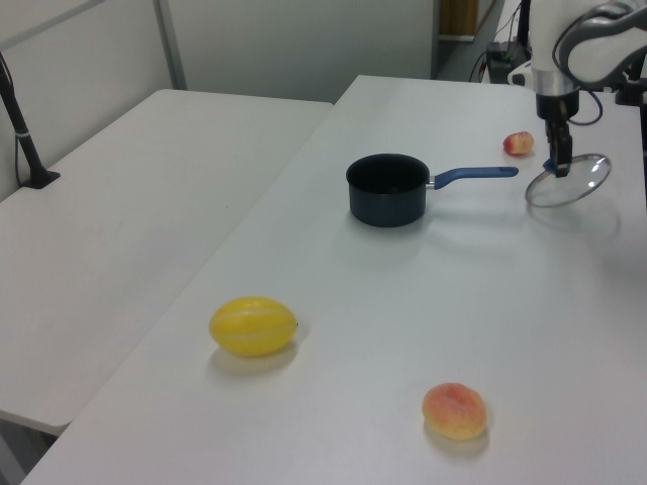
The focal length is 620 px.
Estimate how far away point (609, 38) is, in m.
0.915
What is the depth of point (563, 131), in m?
1.139
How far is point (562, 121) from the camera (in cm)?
113.2
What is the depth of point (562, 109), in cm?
111.8
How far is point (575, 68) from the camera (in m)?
0.955
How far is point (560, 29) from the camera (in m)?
1.023
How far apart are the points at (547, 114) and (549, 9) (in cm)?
19.7
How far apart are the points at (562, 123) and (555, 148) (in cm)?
5.4
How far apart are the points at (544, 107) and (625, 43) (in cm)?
23.1
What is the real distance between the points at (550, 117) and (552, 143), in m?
0.059
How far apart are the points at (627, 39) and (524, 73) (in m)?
0.238
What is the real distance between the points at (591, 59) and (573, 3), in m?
0.130
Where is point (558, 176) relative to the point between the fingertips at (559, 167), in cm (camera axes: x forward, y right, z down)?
-2.7, -1.2, 2.1
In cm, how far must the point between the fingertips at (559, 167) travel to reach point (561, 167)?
5.1
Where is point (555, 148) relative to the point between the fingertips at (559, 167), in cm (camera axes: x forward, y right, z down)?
-6.2, -3.1, -2.9
